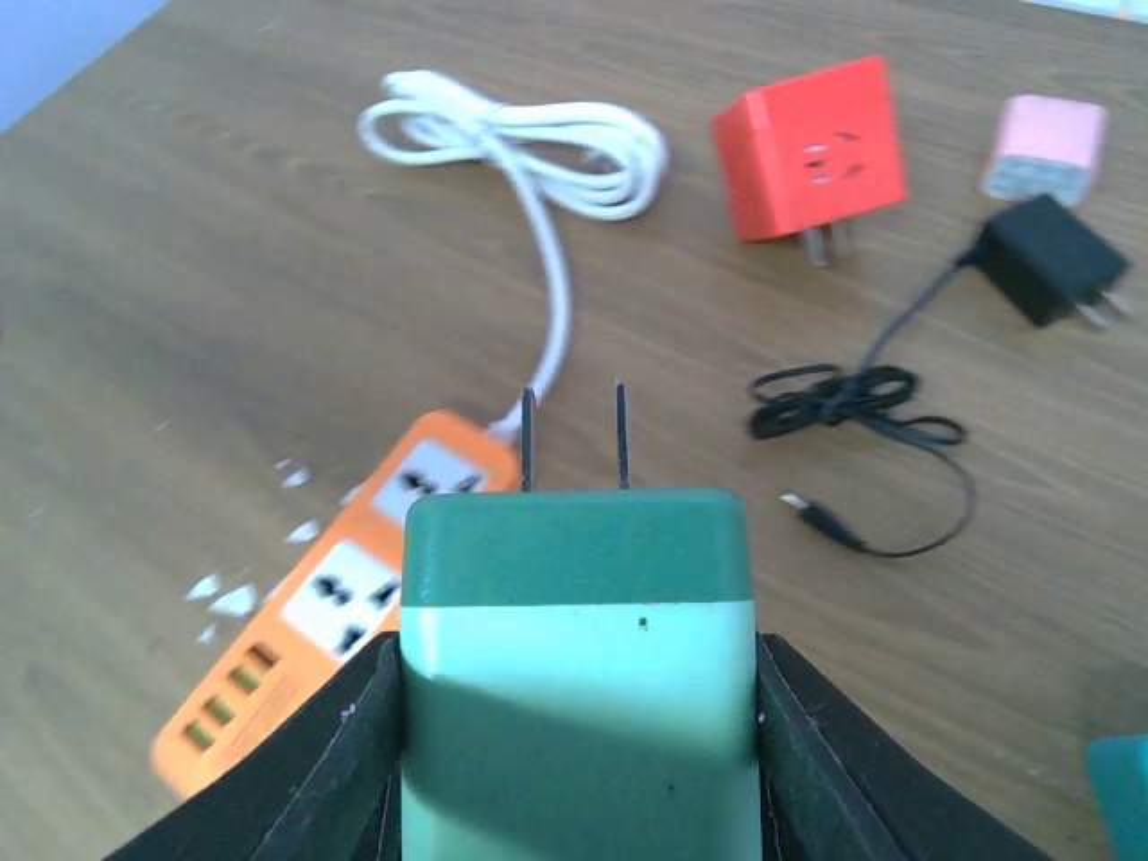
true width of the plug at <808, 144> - 0.073 metres.
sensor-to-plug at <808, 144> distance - 0.283 metres.
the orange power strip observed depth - 0.253 metres.
